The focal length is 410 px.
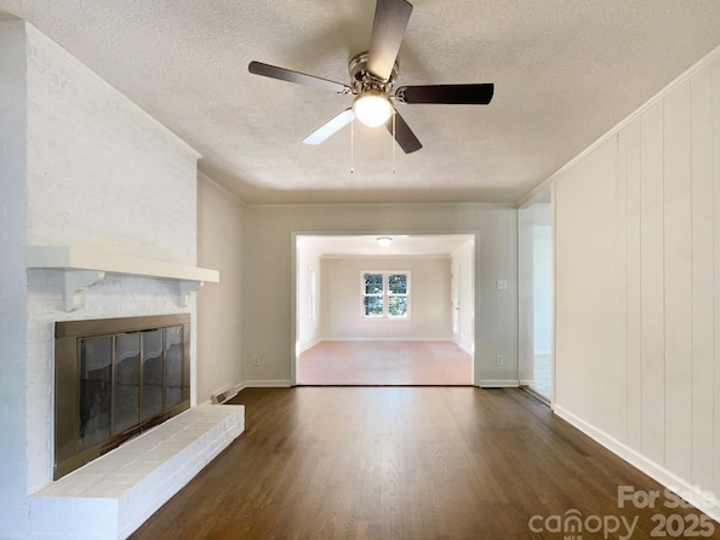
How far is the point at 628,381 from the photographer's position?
2978mm

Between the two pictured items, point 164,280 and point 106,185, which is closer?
point 106,185

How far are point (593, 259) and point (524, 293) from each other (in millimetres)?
1986

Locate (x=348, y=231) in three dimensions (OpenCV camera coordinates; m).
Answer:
(-0.15, -0.51, 5.51)

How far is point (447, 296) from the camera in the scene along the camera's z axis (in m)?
11.2

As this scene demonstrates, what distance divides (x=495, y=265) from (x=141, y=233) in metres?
4.22

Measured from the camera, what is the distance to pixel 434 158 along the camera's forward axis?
3.67 m

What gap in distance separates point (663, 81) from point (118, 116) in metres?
3.23

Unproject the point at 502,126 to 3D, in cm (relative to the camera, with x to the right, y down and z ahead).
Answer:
(103, -104, 299)

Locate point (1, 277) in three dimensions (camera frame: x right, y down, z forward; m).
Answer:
(-1.65, 0.04, 1.89)

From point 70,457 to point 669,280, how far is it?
3516mm

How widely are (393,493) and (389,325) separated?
872 centimetres

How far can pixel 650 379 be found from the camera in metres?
2.72

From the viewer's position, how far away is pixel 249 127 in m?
3.00

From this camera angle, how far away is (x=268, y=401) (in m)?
4.69

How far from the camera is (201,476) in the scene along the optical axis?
273 cm

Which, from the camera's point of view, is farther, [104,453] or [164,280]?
[164,280]

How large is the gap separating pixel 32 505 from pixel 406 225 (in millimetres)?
4495

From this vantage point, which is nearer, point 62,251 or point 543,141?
point 62,251

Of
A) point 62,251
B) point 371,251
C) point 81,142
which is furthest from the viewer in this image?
point 371,251

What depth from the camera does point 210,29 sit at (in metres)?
1.89

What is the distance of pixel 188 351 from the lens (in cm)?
342

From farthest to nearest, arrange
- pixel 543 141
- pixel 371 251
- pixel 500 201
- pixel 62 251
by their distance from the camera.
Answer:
pixel 371 251 → pixel 500 201 → pixel 543 141 → pixel 62 251
